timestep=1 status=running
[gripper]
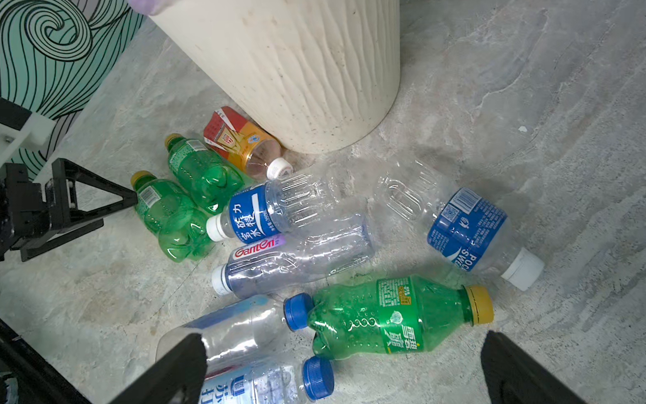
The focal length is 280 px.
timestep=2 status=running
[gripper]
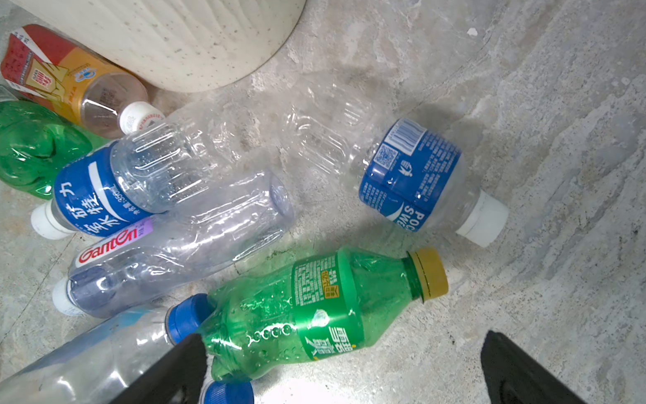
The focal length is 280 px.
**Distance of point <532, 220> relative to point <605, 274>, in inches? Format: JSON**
{"estimate_in": 2.3}

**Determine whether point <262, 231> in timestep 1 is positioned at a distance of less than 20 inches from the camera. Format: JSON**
{"estimate": true}

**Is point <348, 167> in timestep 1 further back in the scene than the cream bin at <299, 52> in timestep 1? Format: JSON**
{"estimate": true}

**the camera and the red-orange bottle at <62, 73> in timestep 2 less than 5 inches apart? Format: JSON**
{"estimate": false}

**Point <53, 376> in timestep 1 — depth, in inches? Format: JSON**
{"estimate_in": 16.0}

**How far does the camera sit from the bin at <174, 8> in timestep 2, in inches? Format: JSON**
{"estimate_in": 7.1}

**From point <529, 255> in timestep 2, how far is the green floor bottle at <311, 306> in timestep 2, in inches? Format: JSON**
{"estimate_in": 6.4}

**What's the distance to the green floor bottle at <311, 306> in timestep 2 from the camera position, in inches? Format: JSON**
{"estimate_in": 6.5}

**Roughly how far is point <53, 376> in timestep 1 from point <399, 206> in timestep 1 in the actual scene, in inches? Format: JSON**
{"estimate_in": 19.6}

